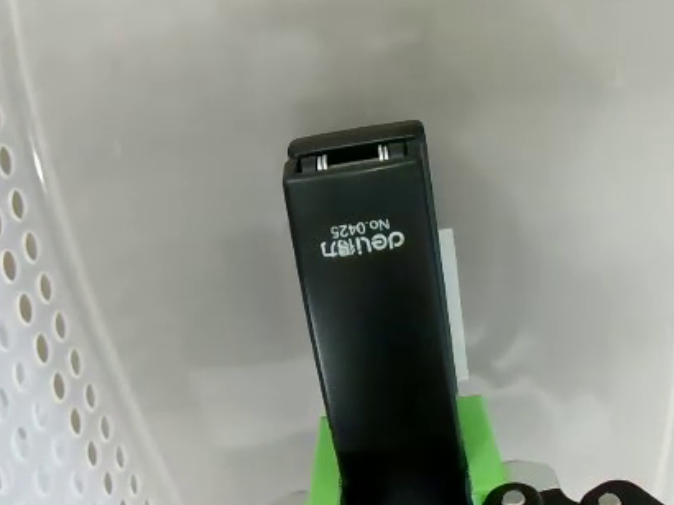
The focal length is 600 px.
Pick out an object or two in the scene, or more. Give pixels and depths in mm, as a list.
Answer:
- stapler [369,362]: 125 mm

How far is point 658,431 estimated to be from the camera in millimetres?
198

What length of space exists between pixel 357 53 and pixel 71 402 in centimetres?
12.6

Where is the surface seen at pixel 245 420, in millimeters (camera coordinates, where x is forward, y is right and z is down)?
(184, -30, 53)

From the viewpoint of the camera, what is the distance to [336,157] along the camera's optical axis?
4.99 inches

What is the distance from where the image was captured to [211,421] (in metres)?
0.184

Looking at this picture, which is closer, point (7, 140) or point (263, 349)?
point (7, 140)

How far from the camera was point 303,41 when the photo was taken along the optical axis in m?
0.147

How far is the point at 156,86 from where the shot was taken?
148 mm

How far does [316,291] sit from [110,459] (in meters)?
0.102

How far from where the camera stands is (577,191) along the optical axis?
0.167 m

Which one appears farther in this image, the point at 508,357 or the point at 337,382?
the point at 508,357

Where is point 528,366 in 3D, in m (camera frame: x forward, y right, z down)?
(0.186, 0.063, 0.037)

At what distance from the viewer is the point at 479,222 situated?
0.168m

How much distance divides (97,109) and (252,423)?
0.349ft

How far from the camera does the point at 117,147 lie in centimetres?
15.2

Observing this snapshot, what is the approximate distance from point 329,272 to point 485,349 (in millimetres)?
81
